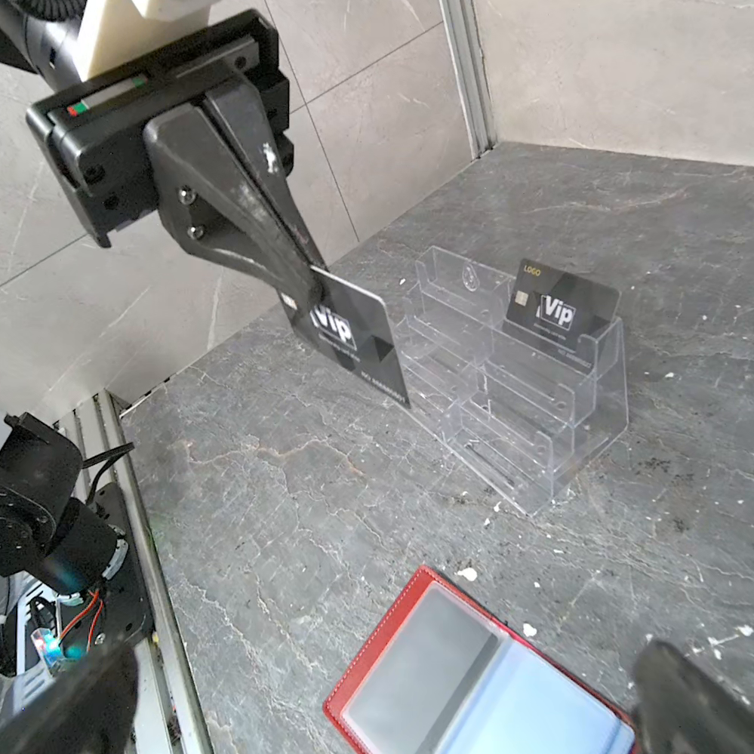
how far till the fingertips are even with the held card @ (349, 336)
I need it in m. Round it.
About 0.13 m
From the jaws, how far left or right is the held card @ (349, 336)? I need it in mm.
Left by 14 mm
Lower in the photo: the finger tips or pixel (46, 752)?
Pixel (46, 752)
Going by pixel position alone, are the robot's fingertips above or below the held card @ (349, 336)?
Below
